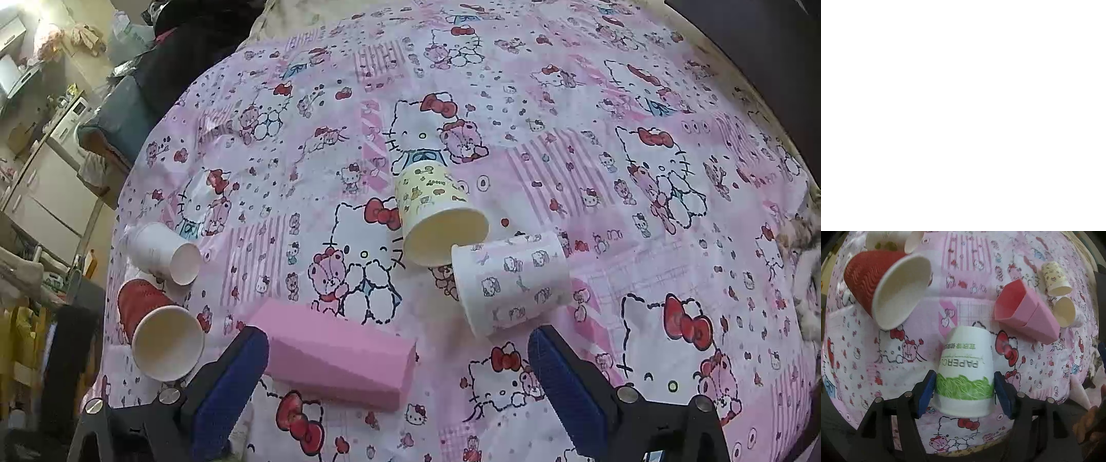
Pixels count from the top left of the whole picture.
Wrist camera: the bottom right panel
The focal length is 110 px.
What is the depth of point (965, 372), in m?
0.091
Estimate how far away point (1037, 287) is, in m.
0.174
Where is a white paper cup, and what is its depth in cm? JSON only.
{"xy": [966, 371], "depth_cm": 9.1}
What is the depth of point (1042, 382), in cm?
18.1
